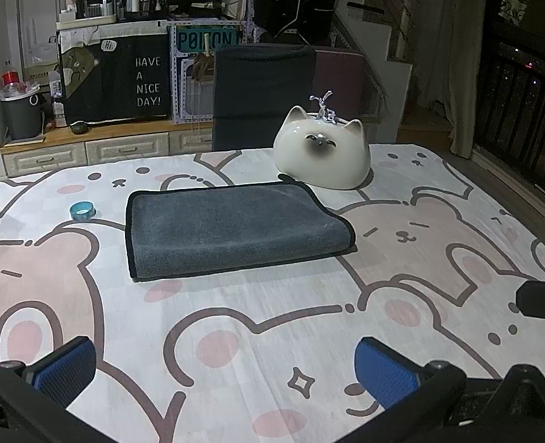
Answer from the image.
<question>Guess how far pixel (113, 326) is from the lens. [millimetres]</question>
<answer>390 mm</answer>
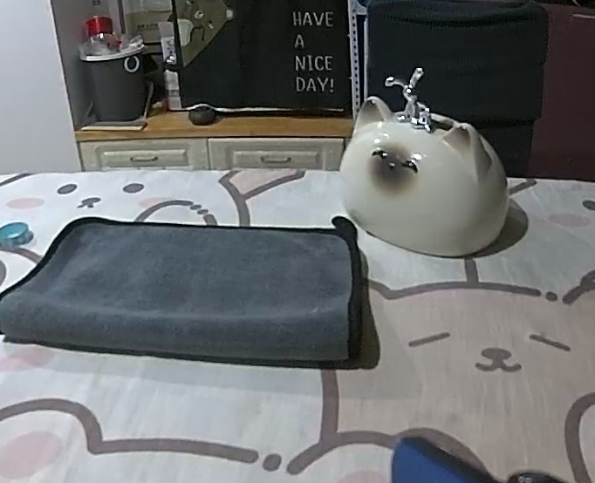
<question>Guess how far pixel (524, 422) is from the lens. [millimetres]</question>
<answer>422 mm</answer>
